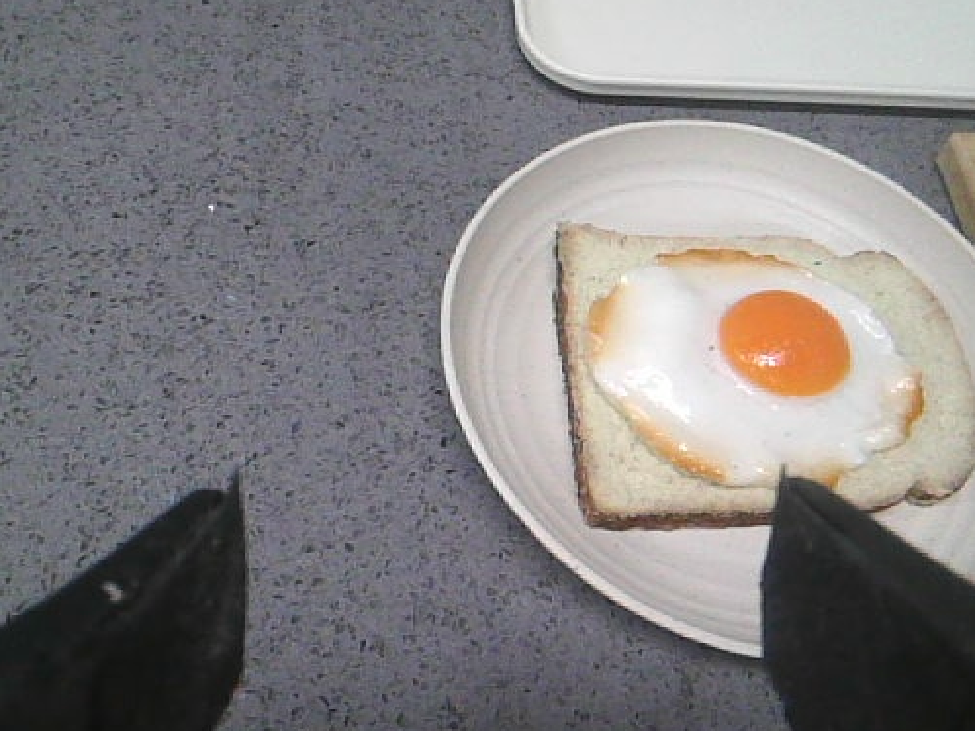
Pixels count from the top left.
### Measure the width of the sandwich from the image. Give it in inches. No need to be exact. Don't use digits.
Five inches

### Which lies at the greater depth: the grey table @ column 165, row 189 or the sandwich?
The grey table

